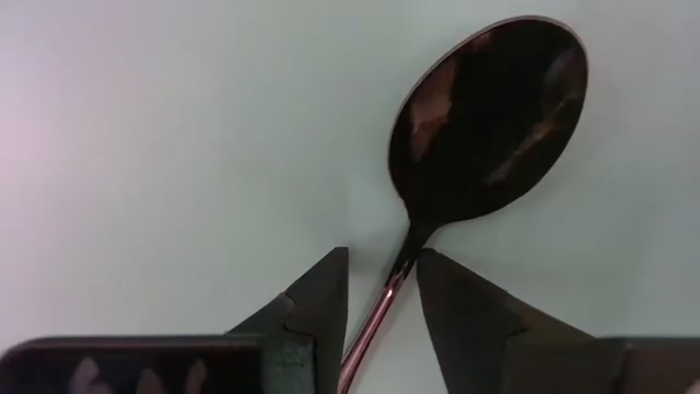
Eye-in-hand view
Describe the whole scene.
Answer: A dark, shiny spoon lies on a plain pale surface, with its bowl toward the upper right. Two dark gripper jaws reach in from the bottom, on either side of its handle. The handle has a reddish sheen lower down.
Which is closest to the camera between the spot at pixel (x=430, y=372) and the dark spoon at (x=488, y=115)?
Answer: The dark spoon at (x=488, y=115)
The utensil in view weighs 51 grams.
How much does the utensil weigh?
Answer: 51 grams
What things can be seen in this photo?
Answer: A spoon, two gripper jaws, a pale surface
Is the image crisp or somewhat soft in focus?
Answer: Somewhat soft
